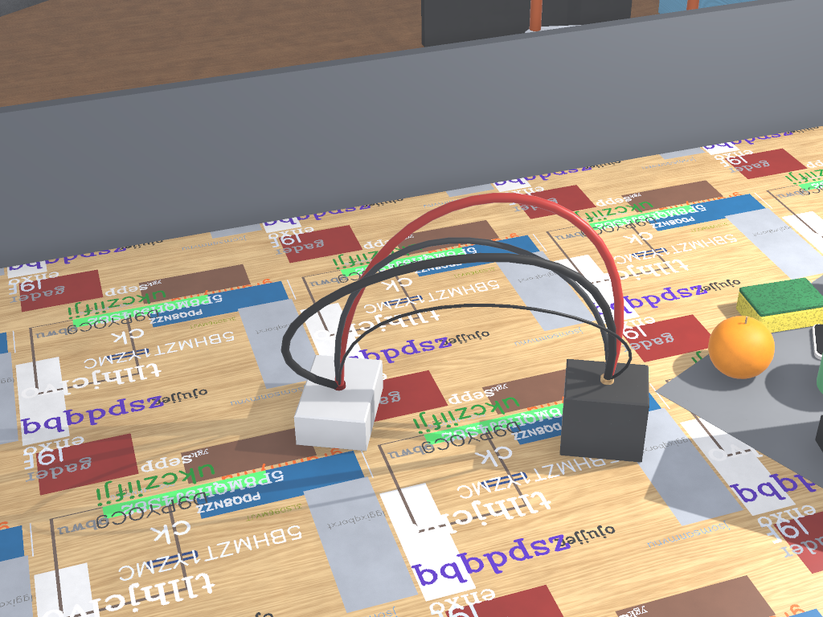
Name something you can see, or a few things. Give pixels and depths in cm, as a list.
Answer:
- sponge (782, 304): 158.8 cm

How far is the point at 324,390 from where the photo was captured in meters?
1.437

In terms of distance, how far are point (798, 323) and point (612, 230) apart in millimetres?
336

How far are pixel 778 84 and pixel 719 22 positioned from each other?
18.4 cm

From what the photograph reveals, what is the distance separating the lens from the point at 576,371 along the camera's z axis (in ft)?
4.570

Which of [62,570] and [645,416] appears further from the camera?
[645,416]

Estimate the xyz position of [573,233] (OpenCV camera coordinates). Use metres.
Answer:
(0.246, -0.114, 1.812)

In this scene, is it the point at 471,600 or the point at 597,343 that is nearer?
the point at 471,600

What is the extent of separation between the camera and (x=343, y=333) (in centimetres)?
138.4

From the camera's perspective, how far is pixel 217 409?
4.866 ft

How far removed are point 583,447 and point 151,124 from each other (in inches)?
30.53

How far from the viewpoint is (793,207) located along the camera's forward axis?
6.122ft

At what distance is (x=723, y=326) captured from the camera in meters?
1.496

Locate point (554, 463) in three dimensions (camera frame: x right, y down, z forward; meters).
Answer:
(0.167, 0.182, 1.395)

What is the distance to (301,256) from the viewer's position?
5.798ft

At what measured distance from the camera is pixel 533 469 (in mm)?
1388

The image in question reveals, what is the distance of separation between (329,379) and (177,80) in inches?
100.04

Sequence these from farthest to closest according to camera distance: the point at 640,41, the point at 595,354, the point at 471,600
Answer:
the point at 640,41 → the point at 595,354 → the point at 471,600
